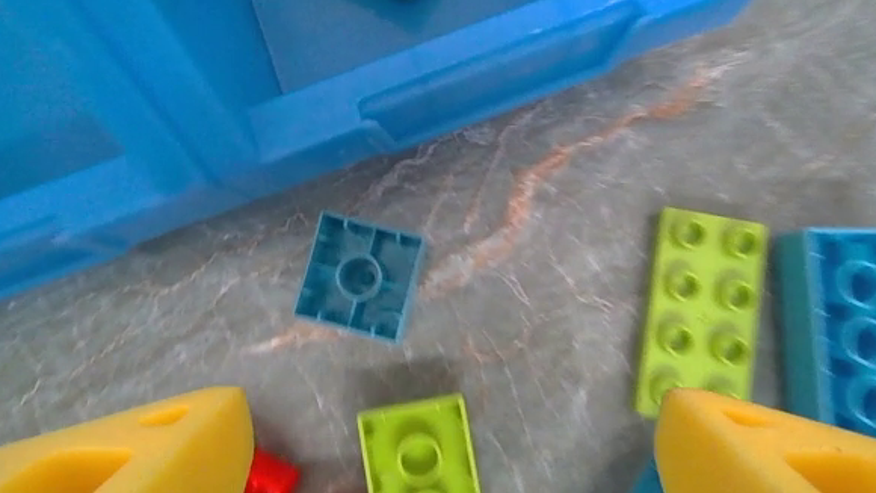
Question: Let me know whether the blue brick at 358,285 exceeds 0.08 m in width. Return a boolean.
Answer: False

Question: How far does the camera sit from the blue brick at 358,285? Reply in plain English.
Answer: 0.172 m from the camera.

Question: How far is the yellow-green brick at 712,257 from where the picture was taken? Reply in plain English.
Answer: 0.181 m or so.

